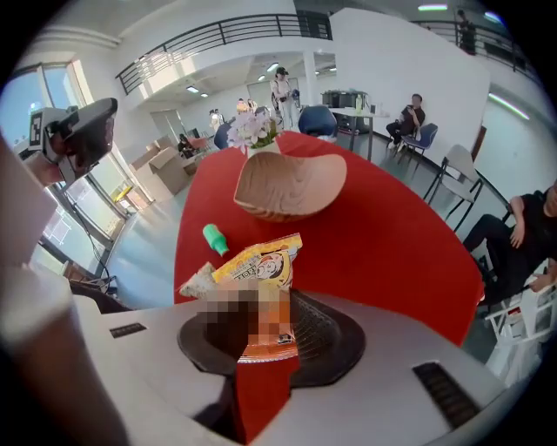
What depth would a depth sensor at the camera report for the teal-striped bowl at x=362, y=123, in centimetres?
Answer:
This image doesn't seem to have a teal-striped bowl in it.
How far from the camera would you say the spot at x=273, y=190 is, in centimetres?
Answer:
Estimated at 34.3 centimetres.
